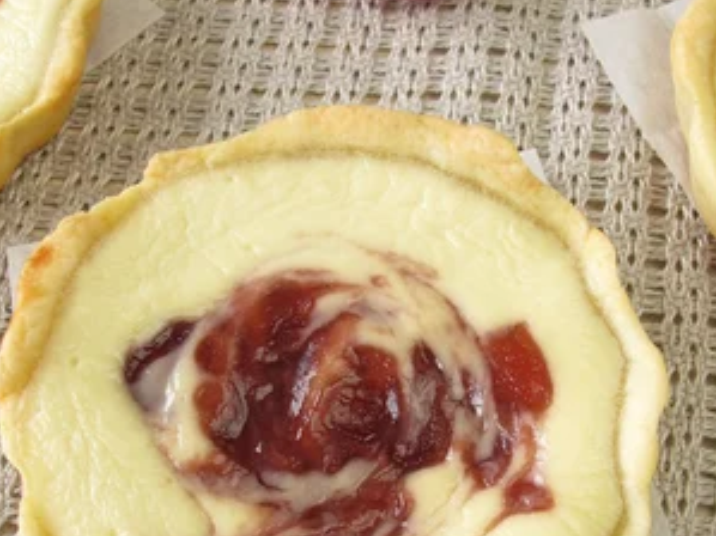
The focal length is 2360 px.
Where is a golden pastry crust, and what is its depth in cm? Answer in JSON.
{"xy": [355, 142], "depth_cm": 40.9}
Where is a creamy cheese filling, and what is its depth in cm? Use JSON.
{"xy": [185, 530], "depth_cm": 37.5}
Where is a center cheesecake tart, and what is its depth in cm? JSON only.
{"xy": [331, 410], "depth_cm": 38.4}
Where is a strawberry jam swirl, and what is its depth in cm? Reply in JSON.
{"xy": [343, 415], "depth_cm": 38.5}
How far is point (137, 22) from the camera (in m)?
0.455
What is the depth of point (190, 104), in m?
0.446
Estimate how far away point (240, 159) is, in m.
0.409
